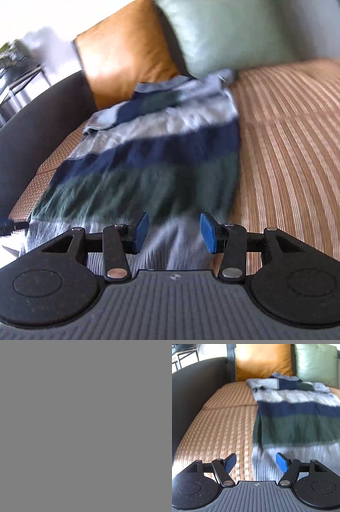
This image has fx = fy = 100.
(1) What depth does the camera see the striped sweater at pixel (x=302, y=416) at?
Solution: I'd say 27.6 centimetres.
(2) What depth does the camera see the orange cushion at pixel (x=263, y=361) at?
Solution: I'd say 54.9 centimetres.
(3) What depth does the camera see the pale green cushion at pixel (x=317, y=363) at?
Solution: I'd say 48.6 centimetres.
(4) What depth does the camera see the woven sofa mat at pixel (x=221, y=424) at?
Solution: I'd say 28.3 centimetres.
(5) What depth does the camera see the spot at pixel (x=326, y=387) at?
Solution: I'd say 42.4 centimetres.
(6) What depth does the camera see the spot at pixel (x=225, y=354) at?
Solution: I'd say 64.4 centimetres.
